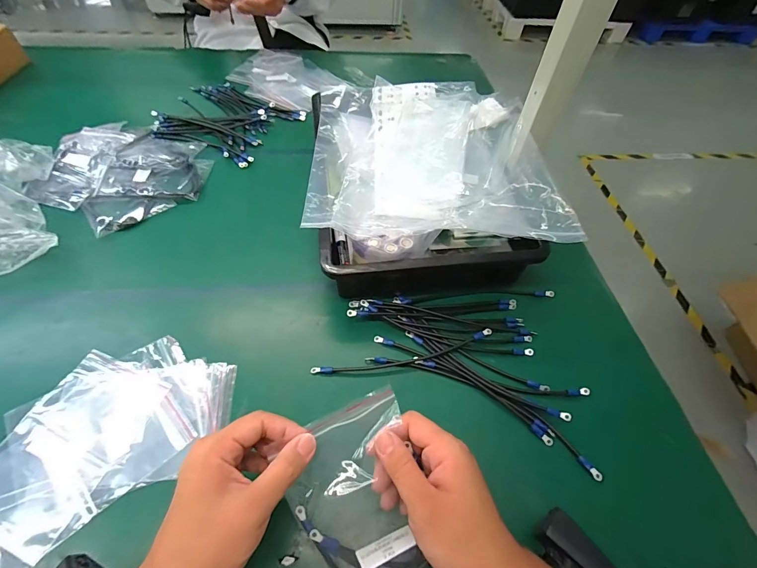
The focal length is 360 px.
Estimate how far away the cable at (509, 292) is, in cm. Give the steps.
Opposite edges: (391, 299), (555, 292)
Physical span ≈ 22.4 cm
Span in the image = sqrt((555 - 391)^2 + (299 - 292)^2) = 164 px
Depth = focal length * physical span / span in the image = 360 * 22.4 / 164 = 49.2 cm
